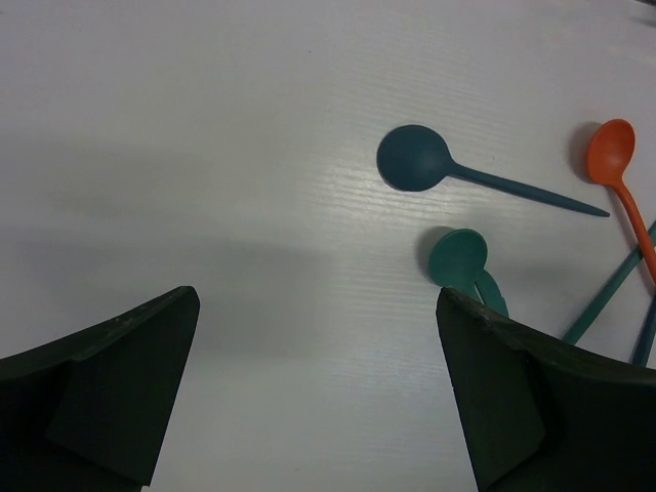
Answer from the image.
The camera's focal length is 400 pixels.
### After applying np.flipud to the image, which would appear lower, the blue spoon at column 415, row 159 or the teal spoon at column 458, row 256?
the blue spoon

### If the teal handle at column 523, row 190 is tapped gently on its right side as the camera sees it, so it shifts a bit, are the blue spoon at column 415, row 159 and the teal handle further apart or closer together afterwards?
closer together

### After rotating the picture a whole turn, is the blue spoon at column 415, row 159 on the left or right of the teal handle?
left

### If the image is split into two equal columns numbered 0 and 1 from the left, which holds the teal spoon at column 458, row 256, column 1 or column 0?
column 1

### Would the centre of the photo get closer to the teal spoon at column 458, row 256 if the teal spoon at column 458, row 256 were nudged slightly leftward?
yes

